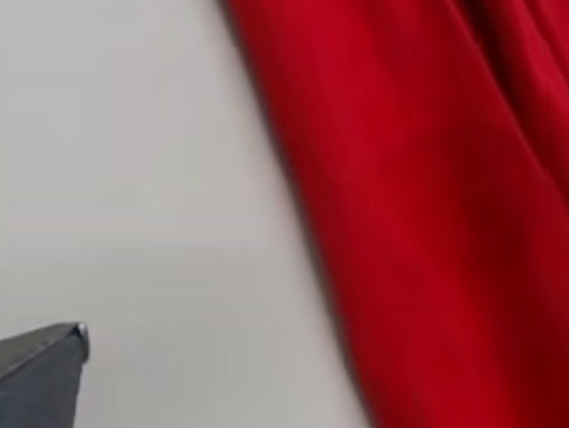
The surface at (x=462, y=248) is how far from the camera?

0.205 meters

Give me the range from the camera to the surface at (x=215, y=126).

0.198 meters

What's the depth of the surface at (x=385, y=250) in this frame?

0.192 meters

which one closer to camera, the surface at (x=399, y=84) or the surface at (x=274, y=292)?

the surface at (x=274, y=292)

I want to know how far the surface at (x=366, y=191) is from the camera.

0.199 meters

Compute the norm of the vector from the surface at (x=366, y=191) to the surface at (x=399, y=84).

0.038 meters

